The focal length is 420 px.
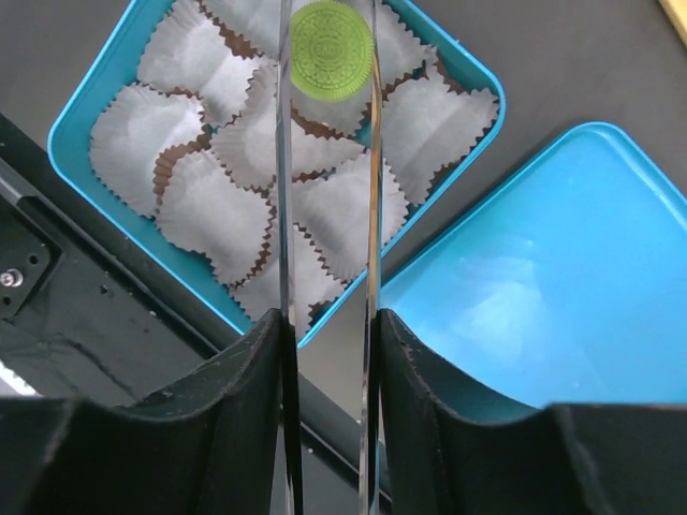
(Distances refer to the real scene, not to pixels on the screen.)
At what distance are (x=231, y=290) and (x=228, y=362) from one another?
0.167 metres

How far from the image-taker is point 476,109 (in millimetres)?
211

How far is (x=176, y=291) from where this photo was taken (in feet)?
1.015

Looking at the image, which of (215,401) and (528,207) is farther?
(528,207)

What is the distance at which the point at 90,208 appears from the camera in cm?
31.1

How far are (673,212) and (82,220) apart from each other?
1.295 ft

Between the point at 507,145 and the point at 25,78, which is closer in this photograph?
the point at 507,145

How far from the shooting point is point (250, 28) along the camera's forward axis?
23.6cm

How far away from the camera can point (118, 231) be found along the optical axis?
31.0 centimetres

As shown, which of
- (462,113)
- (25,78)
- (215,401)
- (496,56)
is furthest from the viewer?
(25,78)

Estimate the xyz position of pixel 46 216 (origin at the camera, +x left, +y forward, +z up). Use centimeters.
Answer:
(21.7, 30.4, 3.3)

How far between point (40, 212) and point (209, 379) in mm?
297

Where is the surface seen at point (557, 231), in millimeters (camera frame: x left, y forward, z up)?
(-129, 251, 18)

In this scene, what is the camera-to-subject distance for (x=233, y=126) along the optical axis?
240 mm

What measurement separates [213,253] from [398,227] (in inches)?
4.45

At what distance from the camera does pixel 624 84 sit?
9.18 inches

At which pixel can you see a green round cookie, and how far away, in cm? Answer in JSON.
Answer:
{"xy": [331, 48], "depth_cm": 13.4}

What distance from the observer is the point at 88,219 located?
313 mm
